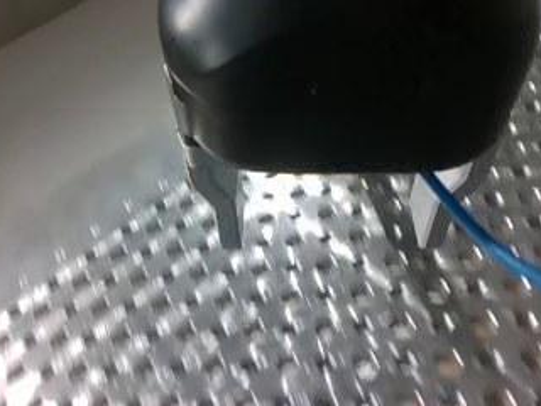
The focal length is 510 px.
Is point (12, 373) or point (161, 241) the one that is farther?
point (161, 241)

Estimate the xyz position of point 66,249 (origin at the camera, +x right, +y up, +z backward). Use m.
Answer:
(-0.100, -0.023, -0.256)

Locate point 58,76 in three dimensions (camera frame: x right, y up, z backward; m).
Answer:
(-0.152, 0.090, -0.379)

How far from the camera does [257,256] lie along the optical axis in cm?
22.5

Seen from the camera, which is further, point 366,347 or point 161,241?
point 161,241

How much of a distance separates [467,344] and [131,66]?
0.950ft

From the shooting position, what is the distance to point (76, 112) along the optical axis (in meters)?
0.34

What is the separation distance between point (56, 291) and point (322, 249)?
12.3 centimetres

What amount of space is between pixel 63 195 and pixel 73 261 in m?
0.05

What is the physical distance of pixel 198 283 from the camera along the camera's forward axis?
22.3 centimetres

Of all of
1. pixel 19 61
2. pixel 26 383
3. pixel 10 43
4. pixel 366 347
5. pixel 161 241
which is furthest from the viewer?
pixel 10 43

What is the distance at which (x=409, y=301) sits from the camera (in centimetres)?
19.3

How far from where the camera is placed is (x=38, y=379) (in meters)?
0.21

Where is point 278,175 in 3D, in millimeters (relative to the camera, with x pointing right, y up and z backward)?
(4, 14, -256)

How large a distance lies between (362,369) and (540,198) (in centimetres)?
10.4

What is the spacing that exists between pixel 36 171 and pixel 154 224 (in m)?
0.10

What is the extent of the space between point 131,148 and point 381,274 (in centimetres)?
16.9

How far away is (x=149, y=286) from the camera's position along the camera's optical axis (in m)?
0.23

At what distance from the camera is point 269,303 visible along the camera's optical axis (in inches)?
8.14

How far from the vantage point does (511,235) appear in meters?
0.20

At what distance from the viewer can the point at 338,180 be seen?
24.4 centimetres

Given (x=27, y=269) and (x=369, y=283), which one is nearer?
(x=369, y=283)

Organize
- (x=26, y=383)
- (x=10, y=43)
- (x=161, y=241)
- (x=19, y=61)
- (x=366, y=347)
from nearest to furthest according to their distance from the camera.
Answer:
(x=366, y=347) < (x=26, y=383) < (x=161, y=241) < (x=19, y=61) < (x=10, y=43)
